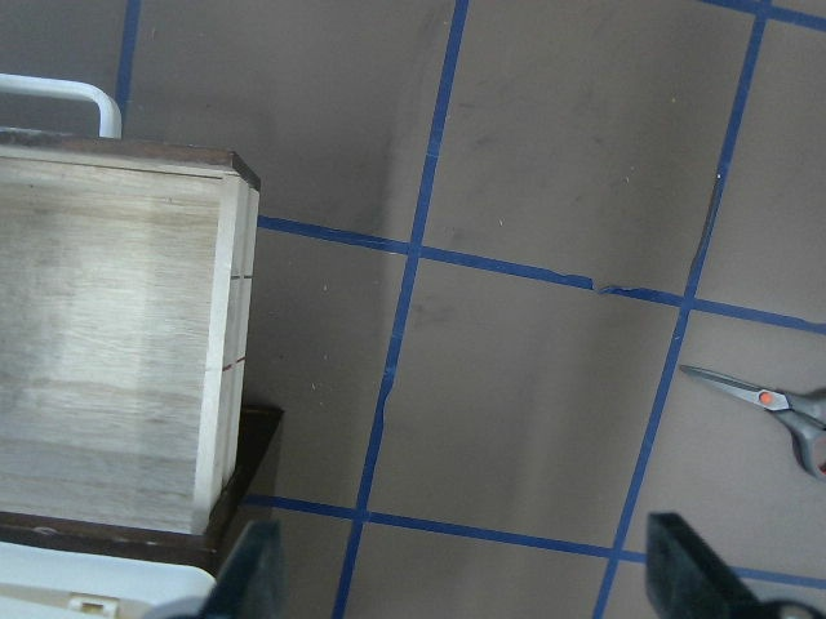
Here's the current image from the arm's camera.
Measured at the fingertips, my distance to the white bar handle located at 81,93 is 328 mm.
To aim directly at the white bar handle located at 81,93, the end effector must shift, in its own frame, up.
